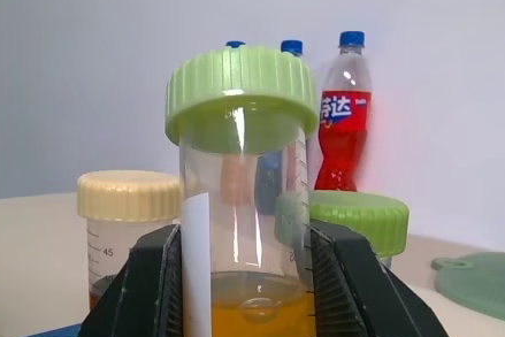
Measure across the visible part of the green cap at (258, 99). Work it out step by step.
Real size ≈ 3.0 cm
Endpoints: (166, 99), (316, 99)
Size in pixels = 316 - 166 = 150 px
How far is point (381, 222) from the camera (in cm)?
12.2
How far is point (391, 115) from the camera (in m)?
0.591
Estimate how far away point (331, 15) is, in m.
0.622
